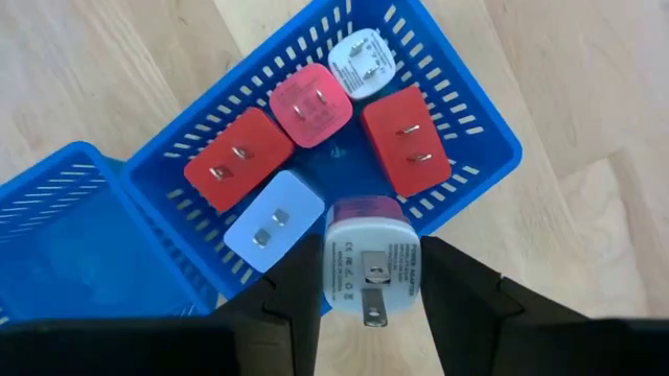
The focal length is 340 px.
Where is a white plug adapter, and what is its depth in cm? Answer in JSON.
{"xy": [361, 61], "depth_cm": 16.2}
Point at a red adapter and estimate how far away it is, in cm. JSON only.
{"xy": [249, 150], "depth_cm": 15.0}
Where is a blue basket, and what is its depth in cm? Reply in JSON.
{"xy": [340, 167], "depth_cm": 20.8}
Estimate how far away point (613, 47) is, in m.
0.201
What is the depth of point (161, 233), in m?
0.159
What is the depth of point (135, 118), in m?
0.202
